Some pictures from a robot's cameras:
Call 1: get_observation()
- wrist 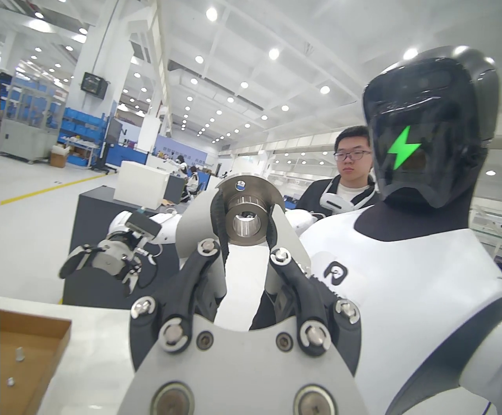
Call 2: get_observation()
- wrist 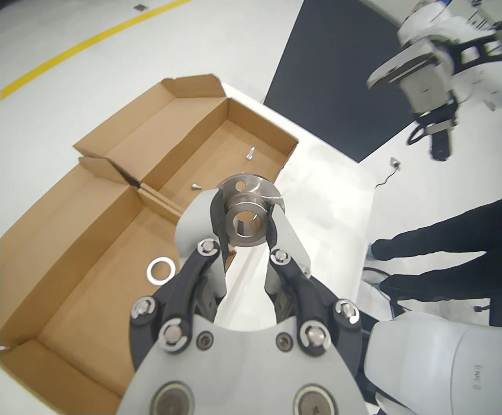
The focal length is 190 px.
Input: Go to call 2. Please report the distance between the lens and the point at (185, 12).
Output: about 6.2 ft
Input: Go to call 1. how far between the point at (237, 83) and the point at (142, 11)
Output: about 9.8 ft
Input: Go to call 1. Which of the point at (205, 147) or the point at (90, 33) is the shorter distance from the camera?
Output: the point at (90, 33)
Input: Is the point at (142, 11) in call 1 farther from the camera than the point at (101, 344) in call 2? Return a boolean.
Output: true
